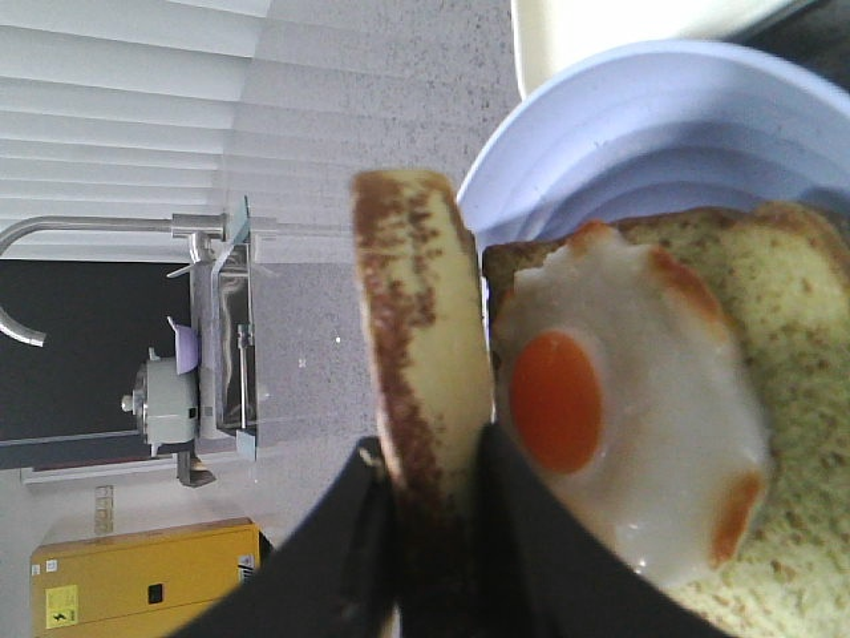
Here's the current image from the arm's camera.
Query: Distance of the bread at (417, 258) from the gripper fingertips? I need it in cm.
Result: Close to 4.4 cm.
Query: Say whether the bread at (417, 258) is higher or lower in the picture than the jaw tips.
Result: In the picture, the bread at (417, 258) appears higher than the jaw tips.
